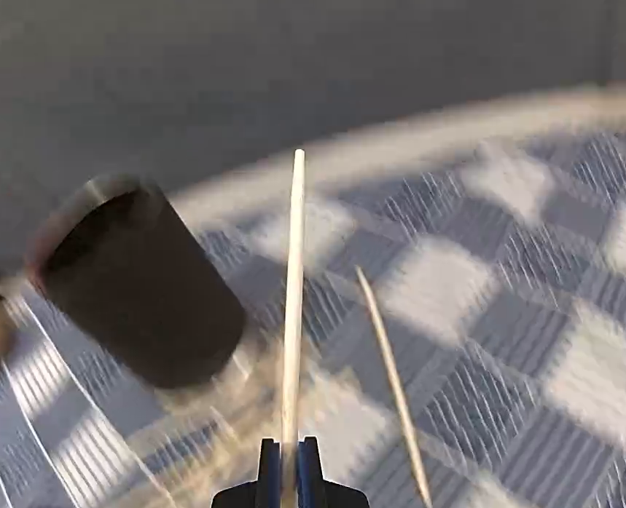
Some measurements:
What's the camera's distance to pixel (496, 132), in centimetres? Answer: I'd estimate 45.7 cm.
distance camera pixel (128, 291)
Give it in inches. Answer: Roughly 10.1 in.
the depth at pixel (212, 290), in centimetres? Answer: Approximately 32.1 cm.
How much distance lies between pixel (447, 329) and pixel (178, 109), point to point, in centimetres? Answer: Somewhere around 35.1 cm.
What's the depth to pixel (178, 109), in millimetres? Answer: The depth is 458 mm.
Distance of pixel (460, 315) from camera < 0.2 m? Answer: No.
